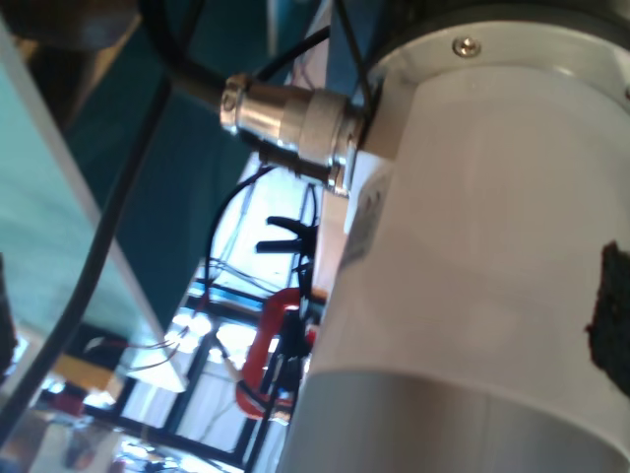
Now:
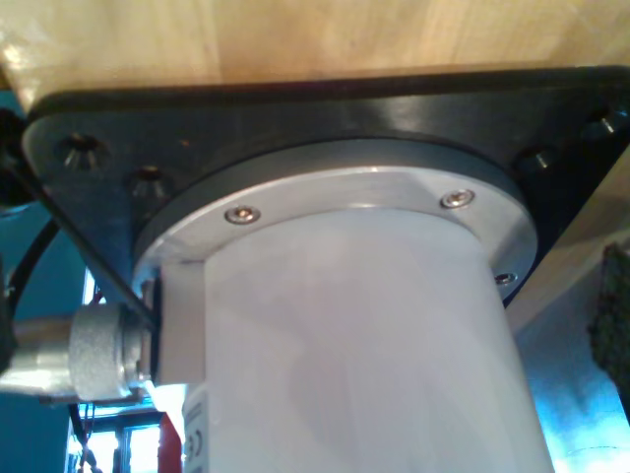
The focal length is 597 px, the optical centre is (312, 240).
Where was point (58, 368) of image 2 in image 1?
[293, 124]
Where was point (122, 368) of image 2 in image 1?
[335, 141]
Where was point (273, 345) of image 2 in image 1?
[452, 154]
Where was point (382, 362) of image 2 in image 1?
[533, 190]
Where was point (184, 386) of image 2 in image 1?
[372, 169]
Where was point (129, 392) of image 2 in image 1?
[331, 164]
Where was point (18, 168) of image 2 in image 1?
out of view
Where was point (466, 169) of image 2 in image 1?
out of view
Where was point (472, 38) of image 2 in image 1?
out of view
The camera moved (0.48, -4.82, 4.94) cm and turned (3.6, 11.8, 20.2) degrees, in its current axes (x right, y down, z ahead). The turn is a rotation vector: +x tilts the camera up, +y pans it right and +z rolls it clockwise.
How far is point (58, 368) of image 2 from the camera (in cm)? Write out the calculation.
Match in image 1: (293, 124)
Lens distortion: small
Without the rotation = (293, 124) rotated by (-3.6, -11.8, -20.2) degrees = (137, 194)
Shift in y = 194 − 368 = -174 px
Pixels from centre = 194 − 240 = -46 px
Depth = (focal length × move down − pixels from centre × move ahead) / shift = (597 × (-4.82) − (-46) × 4.94) / (-174) = (-2877.54 − (-227.24)) / (-174) = -2650.3 / (-174) = 15.2 cm
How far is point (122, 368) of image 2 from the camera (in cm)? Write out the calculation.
Match in image 1: (335, 141)
Lens distortion: small
Without the rotation = (335, 141) rotated by (-3.6, -11.8, -20.2) degrees = (184, 197)
Shift in y = 197 − 368 = -171 px
Pixels from centre = 197 − 240 = -43 px
Depth = (focal length × move down − pixels from centre × move ahead) / shift = (597 × (-4.82) − (-43) × 4.94) / (-171) = (-2877.54 − (-212.42)) / (-171) = -2665.12 / (-171) = 15.6 cm
